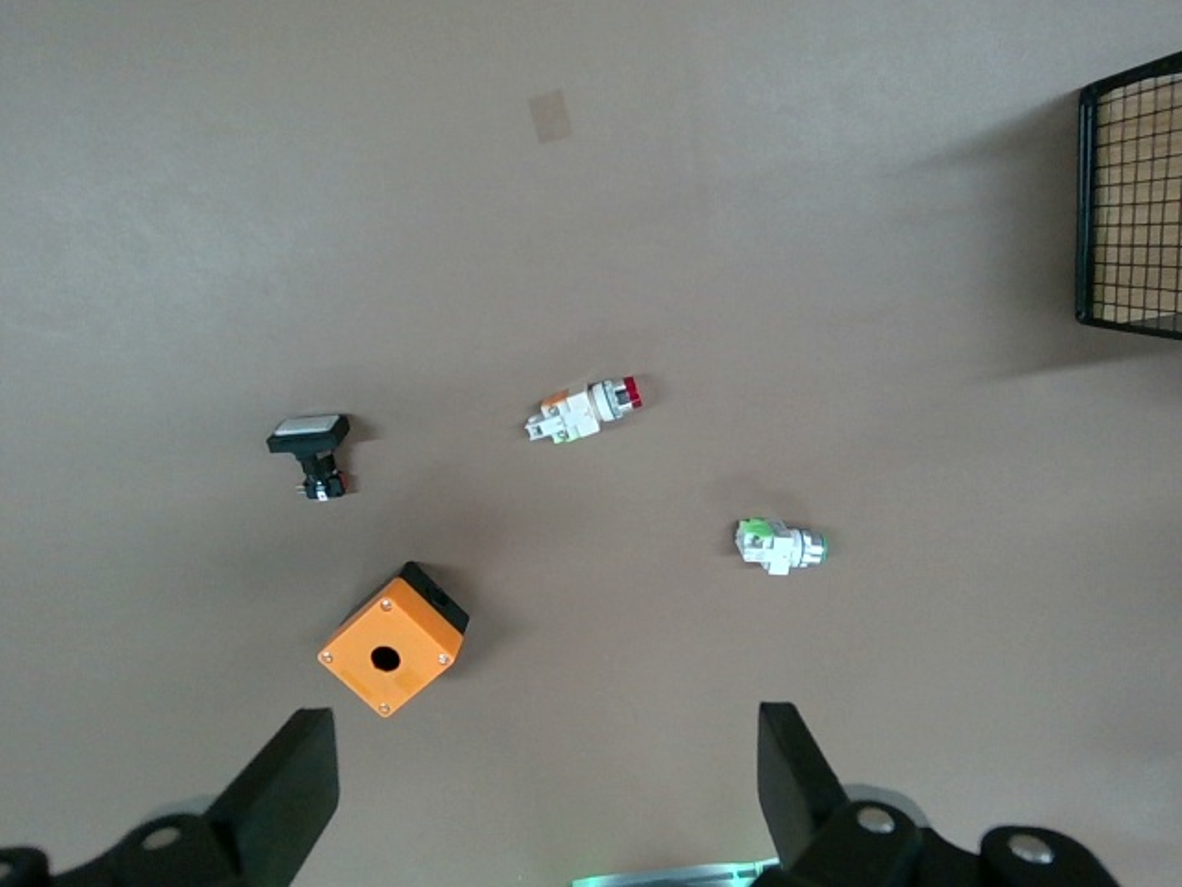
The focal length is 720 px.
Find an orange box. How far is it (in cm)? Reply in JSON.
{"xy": [392, 642], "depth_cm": 52.3}
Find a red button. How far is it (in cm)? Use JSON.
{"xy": [588, 407], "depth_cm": 50.0}
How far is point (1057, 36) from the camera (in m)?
0.457
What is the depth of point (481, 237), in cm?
49.9
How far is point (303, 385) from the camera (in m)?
0.532
